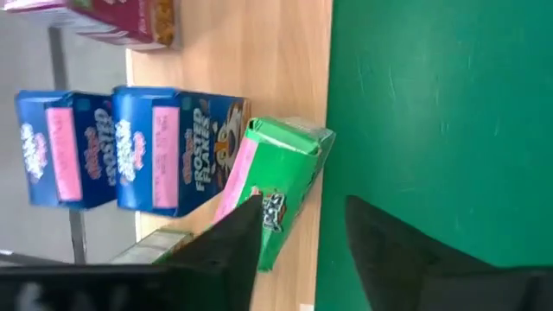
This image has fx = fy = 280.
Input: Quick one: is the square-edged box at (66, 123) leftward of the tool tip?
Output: Yep
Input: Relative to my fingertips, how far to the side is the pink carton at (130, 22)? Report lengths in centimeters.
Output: Left: 11.7cm
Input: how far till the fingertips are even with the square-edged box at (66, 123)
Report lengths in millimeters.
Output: 58mm
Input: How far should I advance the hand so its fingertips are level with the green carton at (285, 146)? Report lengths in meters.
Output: 0.027m
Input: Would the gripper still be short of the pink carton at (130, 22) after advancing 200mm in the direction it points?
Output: Nope
